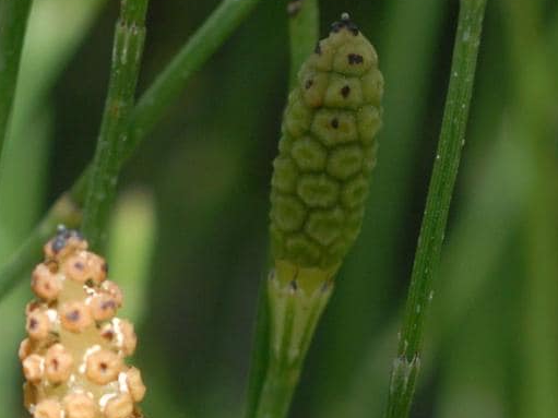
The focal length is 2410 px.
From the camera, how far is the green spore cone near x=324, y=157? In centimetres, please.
Somewhere near 12.0 cm.

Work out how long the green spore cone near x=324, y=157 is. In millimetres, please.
It measures roughly 14 mm.

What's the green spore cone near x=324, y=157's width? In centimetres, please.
roughly 0.5 cm

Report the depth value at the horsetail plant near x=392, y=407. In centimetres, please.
Roughly 12.2 cm from the viewpoint.

